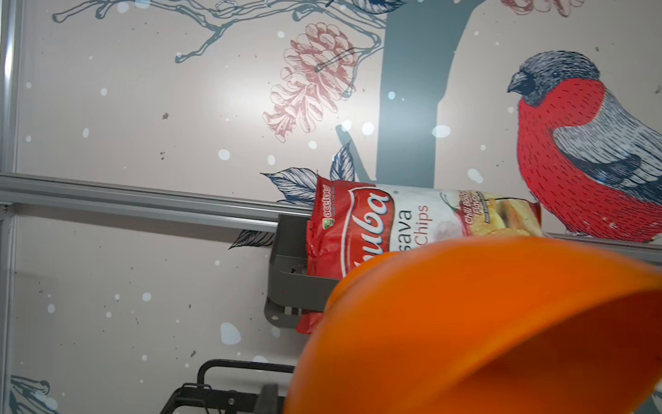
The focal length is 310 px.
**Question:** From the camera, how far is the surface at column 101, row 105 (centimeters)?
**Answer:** Roughly 41.5 cm.

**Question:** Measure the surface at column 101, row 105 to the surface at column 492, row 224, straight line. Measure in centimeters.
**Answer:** Roughly 52.9 cm.

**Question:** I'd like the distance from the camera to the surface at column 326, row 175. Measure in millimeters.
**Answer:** Roughly 460 mm.

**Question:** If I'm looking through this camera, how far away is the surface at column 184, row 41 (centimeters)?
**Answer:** Roughly 43.3 cm.

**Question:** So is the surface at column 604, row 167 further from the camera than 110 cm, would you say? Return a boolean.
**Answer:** False

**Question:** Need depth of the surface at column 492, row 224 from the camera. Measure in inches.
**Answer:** Roughly 14.1 in.

